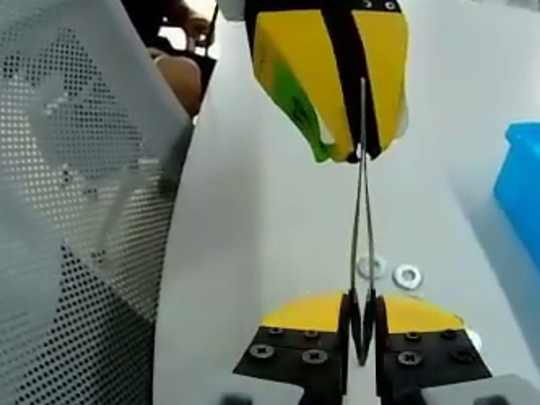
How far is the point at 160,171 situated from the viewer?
0.845 ft

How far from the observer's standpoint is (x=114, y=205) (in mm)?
215

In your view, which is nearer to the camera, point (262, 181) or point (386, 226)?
point (386, 226)

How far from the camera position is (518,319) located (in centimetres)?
14.0

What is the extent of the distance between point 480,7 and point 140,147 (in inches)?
29.91

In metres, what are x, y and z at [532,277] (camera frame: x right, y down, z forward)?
(0.145, 0.051, 0.154)

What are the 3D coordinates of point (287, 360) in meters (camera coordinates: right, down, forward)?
(0.002, 0.038, 0.077)

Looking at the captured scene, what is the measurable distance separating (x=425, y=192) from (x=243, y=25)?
1.251 feet

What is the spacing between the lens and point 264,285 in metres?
0.177

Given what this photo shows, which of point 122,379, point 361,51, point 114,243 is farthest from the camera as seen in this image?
point 114,243

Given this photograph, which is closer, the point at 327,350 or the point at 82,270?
the point at 327,350

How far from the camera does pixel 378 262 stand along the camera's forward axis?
7.05 inches

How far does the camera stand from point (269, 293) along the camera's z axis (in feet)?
0.570

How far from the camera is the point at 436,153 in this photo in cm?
23.7

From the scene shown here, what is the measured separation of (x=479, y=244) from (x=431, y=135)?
0.112 meters

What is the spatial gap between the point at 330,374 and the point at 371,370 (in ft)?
0.278

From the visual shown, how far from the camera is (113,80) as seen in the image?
225 mm
